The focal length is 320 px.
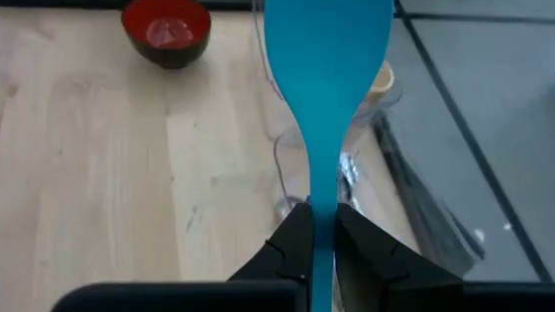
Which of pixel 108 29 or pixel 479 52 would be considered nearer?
pixel 108 29

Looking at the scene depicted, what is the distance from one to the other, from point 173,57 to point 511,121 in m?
2.044

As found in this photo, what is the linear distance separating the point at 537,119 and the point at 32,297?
7.887 ft

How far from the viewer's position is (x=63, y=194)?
36.9cm

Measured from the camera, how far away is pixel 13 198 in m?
0.357

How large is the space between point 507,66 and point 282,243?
8.422ft

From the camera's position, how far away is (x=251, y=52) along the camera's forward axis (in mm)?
526

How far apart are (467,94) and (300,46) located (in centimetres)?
210.8

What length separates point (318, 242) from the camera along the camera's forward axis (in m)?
0.094

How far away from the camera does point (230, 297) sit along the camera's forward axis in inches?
1.36

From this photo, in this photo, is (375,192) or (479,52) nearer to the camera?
(375,192)

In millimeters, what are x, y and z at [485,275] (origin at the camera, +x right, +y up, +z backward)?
(892, -515, -1322)

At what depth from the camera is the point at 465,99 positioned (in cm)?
182.6

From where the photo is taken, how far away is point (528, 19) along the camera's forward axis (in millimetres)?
2384

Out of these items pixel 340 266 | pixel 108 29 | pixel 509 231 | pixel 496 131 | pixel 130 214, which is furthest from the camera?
pixel 496 131

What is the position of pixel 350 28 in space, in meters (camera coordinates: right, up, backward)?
(0.021, 0.036, -0.090)

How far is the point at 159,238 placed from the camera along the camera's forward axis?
364 millimetres
